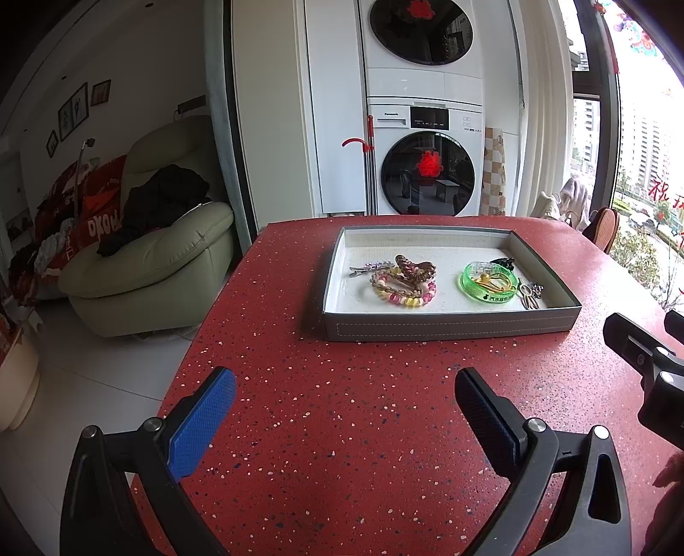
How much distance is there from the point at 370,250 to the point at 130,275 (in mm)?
947

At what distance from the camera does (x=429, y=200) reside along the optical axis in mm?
1264

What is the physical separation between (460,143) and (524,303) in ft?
3.807

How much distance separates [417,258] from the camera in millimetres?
374

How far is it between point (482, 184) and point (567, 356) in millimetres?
1296

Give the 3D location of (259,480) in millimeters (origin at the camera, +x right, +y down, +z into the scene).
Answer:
(-61, 134, 147)

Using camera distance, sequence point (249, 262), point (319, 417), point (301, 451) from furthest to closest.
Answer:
point (249, 262) → point (319, 417) → point (301, 451)

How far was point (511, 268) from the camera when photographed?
0.313 meters

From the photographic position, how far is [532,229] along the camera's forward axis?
467 millimetres

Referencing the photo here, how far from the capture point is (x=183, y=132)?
107.6 centimetres

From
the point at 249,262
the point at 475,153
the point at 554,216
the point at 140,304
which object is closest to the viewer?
the point at 249,262

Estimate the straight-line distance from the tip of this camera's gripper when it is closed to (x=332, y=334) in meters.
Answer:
0.119

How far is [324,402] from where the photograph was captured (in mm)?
202

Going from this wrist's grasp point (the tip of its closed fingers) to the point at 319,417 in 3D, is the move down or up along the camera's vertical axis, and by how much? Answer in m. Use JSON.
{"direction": "down", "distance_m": 0.063}

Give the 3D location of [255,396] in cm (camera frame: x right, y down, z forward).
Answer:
(-7.8, 9.1, 21.0)

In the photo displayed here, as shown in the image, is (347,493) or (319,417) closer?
(347,493)

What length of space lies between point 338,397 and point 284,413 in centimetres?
4.6

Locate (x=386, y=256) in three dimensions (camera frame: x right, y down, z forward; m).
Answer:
(0.061, -0.053, 0.385)

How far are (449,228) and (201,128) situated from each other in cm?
146.2

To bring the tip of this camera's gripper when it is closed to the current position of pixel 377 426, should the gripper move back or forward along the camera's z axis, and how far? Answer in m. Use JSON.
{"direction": "forward", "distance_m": 0.049}

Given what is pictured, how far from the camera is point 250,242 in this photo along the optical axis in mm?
1137

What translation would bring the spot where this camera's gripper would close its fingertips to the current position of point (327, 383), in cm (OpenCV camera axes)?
(-1.4, 4.3, 8.6)

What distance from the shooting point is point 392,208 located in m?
1.305

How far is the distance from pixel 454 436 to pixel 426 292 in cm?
16.8

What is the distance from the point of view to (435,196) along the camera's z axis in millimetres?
1251

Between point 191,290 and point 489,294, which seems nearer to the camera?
point 489,294

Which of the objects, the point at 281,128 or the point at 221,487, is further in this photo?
the point at 281,128
